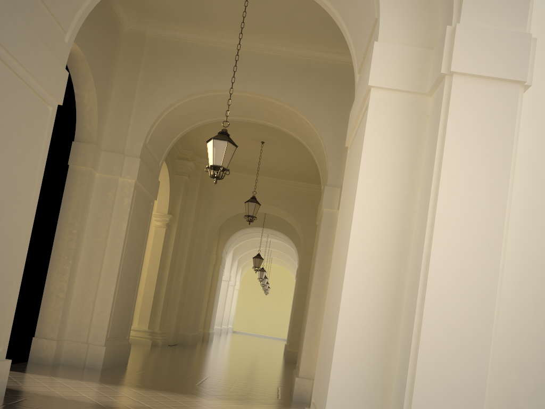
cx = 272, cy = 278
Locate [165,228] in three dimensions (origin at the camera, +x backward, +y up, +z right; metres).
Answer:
(-15.20, 1.65, -3.50)

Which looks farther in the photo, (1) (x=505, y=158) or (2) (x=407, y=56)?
(2) (x=407, y=56)

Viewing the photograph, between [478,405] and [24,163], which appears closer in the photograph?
[478,405]

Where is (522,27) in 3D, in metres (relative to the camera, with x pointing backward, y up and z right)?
(-3.86, 2.08, 2.07)

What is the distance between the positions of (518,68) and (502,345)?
3026 millimetres

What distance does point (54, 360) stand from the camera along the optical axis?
8128 mm

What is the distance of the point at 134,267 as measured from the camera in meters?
9.58

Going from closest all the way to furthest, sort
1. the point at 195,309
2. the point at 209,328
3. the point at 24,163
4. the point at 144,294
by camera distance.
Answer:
1. the point at 24,163
2. the point at 144,294
3. the point at 195,309
4. the point at 209,328

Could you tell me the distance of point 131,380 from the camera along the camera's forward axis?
7846mm

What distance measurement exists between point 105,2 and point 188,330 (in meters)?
11.2

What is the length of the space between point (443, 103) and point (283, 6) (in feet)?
17.2

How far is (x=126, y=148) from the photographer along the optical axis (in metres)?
8.89

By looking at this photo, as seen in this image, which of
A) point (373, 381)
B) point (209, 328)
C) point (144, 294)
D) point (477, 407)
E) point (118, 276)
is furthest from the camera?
point (209, 328)

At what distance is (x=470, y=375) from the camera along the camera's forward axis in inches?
142

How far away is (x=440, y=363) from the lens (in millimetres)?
3612

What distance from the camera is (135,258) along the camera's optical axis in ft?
31.4

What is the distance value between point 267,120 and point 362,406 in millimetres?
7638

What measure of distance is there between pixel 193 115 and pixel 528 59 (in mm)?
7284

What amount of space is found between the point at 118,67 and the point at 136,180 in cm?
222

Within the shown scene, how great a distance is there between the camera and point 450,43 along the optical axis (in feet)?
12.7

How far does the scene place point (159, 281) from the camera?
50.6 feet

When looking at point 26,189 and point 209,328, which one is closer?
point 26,189

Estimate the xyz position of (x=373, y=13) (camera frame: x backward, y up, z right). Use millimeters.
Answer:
(-4565, 2602, 993)
